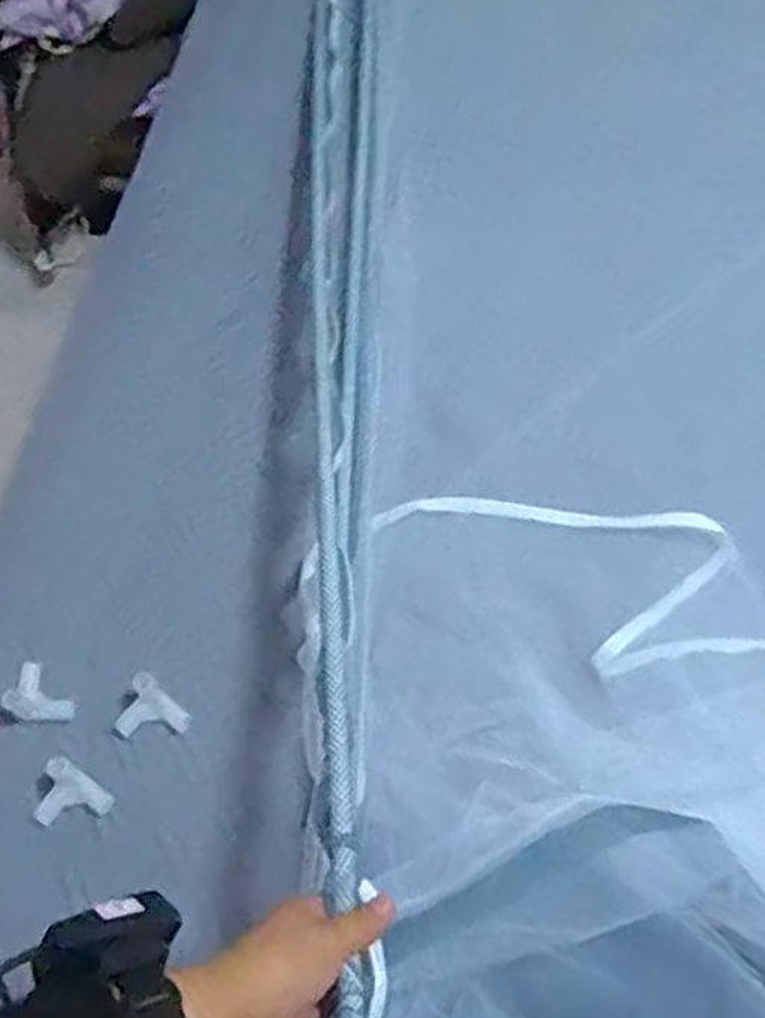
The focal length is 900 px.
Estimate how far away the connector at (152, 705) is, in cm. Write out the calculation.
Edge pixels: (114, 722), (190, 722)
Real span ~ 7.1 cm
Span in pixels = 190 - 114 = 76 px
Distance from the camera = focal length * real span / span in pixels = 900 * 7.1 / 76 = 84.1 cm
